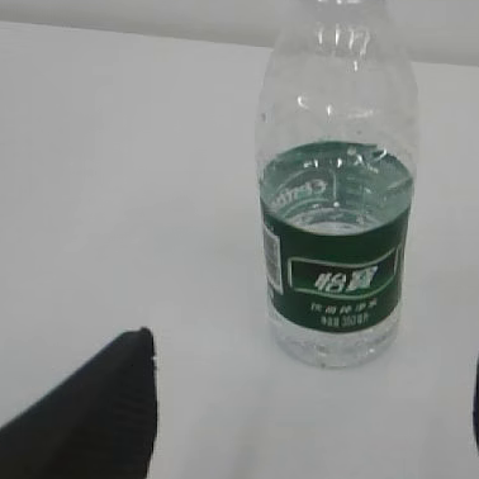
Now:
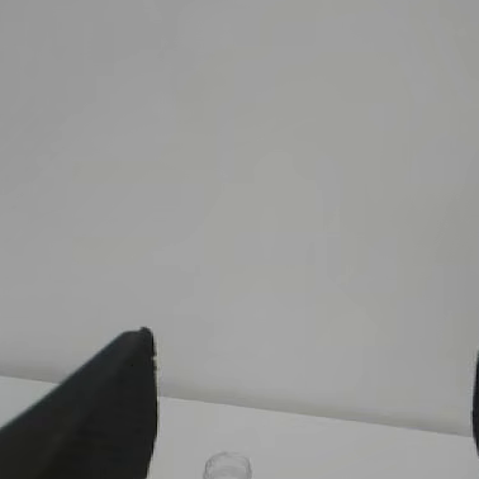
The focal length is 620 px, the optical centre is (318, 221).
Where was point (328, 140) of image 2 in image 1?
out of view
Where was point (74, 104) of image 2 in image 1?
out of view
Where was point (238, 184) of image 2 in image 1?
out of view
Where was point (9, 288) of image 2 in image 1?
out of view
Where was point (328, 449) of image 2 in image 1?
[465, 119]
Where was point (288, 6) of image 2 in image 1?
out of view
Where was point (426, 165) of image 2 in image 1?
out of view
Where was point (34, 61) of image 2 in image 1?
out of view
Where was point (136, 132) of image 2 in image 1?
out of view
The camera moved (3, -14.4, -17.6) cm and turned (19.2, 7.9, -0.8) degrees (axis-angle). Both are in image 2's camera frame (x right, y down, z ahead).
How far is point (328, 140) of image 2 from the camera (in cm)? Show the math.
Match in image 1: out of view, so can't triangulate
Depth by eye ≈ 53.2 cm
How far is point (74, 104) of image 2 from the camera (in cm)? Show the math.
Match in image 1: out of view, so can't triangulate
Depth by eye ≈ 53.3 cm
